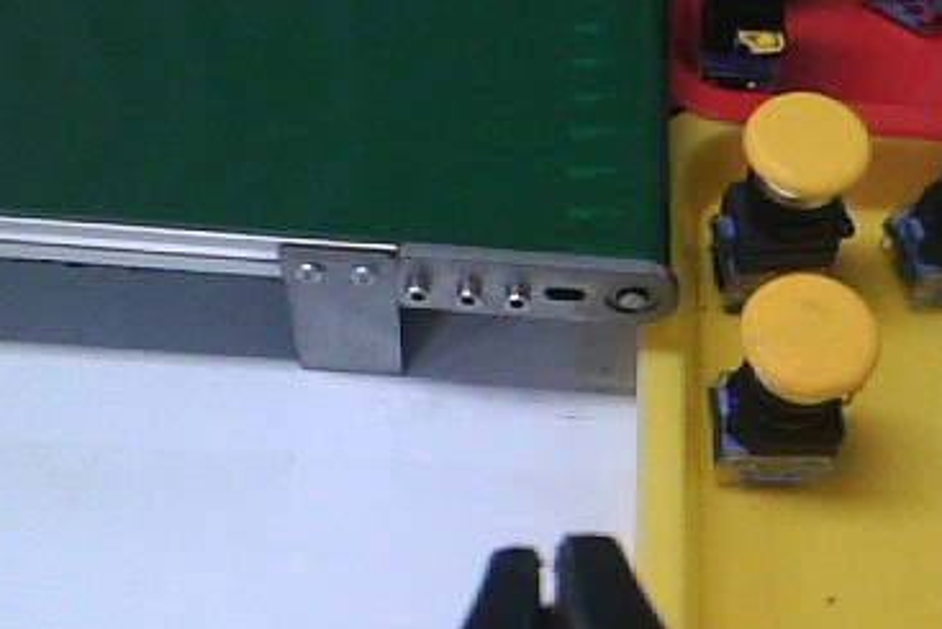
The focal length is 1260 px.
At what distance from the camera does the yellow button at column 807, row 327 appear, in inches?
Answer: around 13.3 inches
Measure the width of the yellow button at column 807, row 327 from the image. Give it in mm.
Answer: around 35 millimeters
